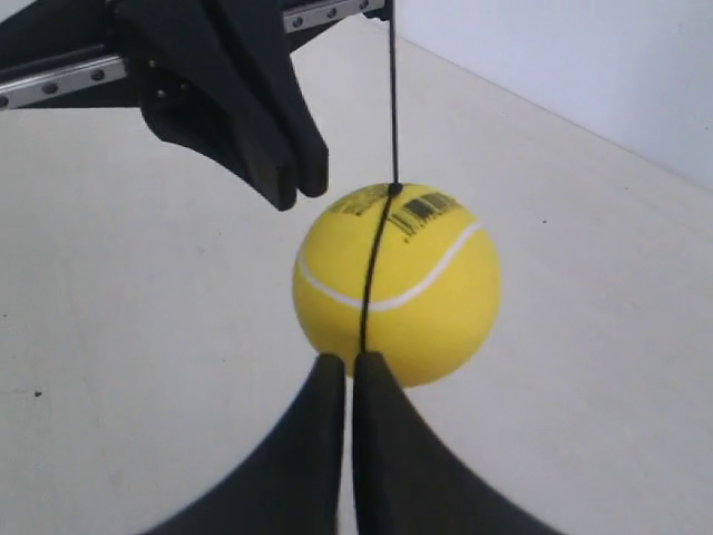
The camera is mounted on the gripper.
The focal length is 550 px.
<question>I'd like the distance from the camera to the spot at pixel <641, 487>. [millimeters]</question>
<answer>244 millimetres</answer>
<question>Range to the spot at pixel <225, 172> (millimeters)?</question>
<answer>507 millimetres</answer>
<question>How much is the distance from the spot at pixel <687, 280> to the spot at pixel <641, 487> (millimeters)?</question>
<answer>165 millimetres</answer>
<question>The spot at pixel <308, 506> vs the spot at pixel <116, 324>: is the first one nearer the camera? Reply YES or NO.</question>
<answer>YES</answer>
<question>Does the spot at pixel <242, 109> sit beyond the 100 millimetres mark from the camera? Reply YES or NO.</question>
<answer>YES</answer>
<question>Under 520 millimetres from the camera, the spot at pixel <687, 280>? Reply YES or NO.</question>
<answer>YES</answer>
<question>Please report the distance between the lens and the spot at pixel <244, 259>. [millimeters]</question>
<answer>396 millimetres</answer>
